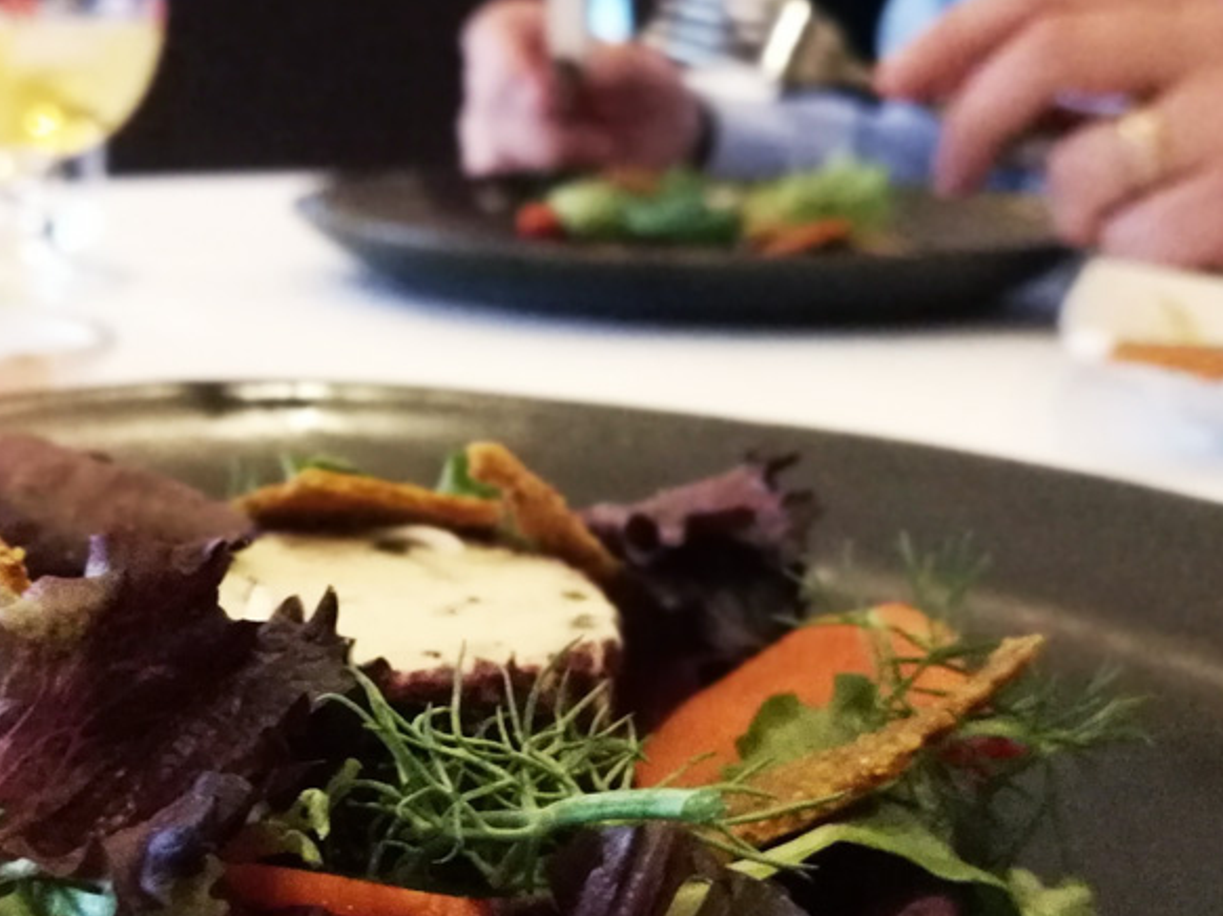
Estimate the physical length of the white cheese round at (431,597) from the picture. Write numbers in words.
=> five centimetres
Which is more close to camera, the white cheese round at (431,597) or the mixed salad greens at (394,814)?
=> the mixed salad greens
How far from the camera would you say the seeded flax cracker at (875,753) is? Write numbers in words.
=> thirty-one centimetres
